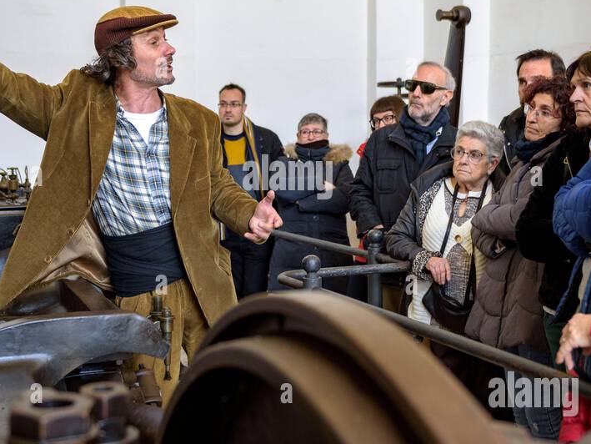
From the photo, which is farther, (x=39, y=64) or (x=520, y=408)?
(x=39, y=64)

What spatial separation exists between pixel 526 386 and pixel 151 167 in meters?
1.51

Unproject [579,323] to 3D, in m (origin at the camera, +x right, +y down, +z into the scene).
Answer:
(0.59, 0.21, 1.86)

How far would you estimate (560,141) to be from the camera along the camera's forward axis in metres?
2.84

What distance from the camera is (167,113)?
2963 mm

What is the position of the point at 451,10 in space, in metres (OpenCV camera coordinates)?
(1.14, -1.55, 6.54)

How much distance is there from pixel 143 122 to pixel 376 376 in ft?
7.80

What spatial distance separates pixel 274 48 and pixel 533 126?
4.24m

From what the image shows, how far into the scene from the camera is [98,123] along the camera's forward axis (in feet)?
9.36

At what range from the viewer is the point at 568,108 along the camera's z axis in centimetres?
309

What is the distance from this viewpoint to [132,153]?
2.89 meters

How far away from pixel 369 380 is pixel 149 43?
7.75ft

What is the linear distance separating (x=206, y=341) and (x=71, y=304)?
1.63m

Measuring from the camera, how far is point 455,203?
362 cm

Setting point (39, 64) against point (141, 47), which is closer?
point (141, 47)

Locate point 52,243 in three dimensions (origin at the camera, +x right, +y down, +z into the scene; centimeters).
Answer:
(-73, 6, 270)

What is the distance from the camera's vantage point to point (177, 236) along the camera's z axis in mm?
2860

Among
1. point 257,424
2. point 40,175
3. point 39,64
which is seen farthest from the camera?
point 39,64

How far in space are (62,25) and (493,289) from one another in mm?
4424

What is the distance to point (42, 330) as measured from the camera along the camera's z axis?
1.87 metres

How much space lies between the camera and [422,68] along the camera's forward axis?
4465 mm

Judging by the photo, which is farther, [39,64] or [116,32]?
[39,64]

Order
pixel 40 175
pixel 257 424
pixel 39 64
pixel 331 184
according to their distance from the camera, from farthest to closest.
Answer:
pixel 39 64 > pixel 331 184 > pixel 40 175 > pixel 257 424
